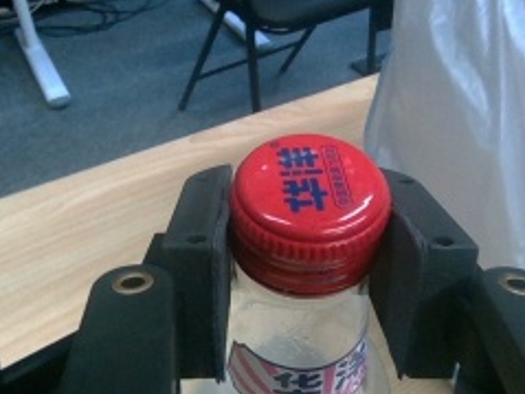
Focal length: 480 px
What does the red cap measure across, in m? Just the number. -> 0.028
